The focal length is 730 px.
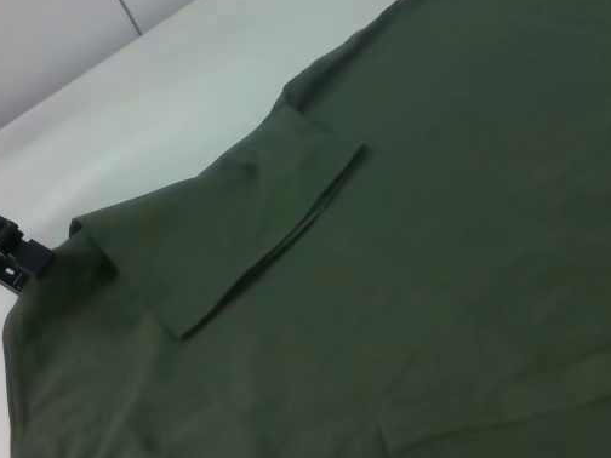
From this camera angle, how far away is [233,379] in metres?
0.407

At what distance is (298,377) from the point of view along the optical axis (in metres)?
0.390

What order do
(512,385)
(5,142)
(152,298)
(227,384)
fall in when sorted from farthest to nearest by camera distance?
(5,142)
(152,298)
(227,384)
(512,385)

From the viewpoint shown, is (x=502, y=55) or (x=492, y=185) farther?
(x=502, y=55)

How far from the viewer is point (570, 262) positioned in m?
0.378

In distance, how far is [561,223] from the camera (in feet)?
1.305

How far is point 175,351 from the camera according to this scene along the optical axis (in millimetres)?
440

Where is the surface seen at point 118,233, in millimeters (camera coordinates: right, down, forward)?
(-136, 3, 532)

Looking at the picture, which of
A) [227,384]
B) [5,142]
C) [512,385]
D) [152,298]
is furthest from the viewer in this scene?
[5,142]

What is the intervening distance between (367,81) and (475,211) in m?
0.192

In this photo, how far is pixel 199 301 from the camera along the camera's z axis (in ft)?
1.511

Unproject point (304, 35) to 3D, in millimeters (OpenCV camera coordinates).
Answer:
(-1, -183, 691)

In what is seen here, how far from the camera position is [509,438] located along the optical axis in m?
0.322

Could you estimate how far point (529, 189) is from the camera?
425 millimetres

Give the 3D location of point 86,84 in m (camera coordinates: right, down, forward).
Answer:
(-0.245, -0.162, 0.814)

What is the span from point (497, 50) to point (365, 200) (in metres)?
0.166

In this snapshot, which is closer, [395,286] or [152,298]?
[395,286]

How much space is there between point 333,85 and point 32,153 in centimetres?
33.3

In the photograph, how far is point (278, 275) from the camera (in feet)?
1.493

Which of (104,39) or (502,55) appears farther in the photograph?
(104,39)

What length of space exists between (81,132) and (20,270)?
254 millimetres

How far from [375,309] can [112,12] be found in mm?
596

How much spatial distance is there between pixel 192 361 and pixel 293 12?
0.434 m
